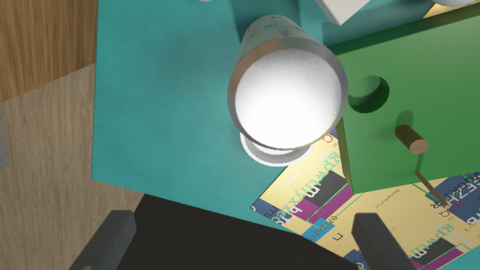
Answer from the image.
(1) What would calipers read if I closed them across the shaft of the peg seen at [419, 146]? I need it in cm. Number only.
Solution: 1.3
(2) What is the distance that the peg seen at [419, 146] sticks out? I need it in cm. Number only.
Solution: 2.5
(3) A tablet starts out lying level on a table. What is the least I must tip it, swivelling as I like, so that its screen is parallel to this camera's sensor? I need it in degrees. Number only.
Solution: 28
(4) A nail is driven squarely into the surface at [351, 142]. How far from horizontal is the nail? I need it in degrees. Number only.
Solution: 90
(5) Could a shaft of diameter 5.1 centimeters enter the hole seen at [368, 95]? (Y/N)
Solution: N
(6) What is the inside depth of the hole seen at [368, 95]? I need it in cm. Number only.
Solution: 1.6
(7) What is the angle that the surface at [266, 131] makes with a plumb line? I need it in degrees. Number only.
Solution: 90
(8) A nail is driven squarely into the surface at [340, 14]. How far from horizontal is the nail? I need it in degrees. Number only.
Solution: 89
